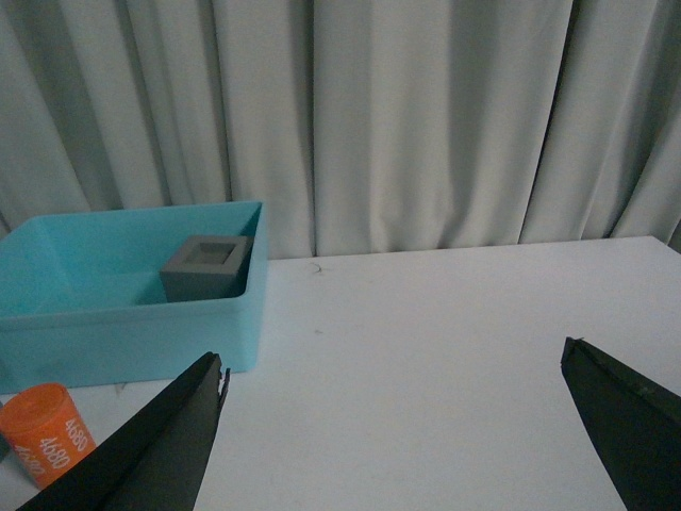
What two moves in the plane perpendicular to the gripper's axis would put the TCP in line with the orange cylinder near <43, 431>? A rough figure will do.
23 cm to the left; 20 cm down

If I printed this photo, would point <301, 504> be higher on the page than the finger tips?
no

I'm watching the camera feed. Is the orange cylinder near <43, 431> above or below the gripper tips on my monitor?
below

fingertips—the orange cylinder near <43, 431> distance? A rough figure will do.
33 cm

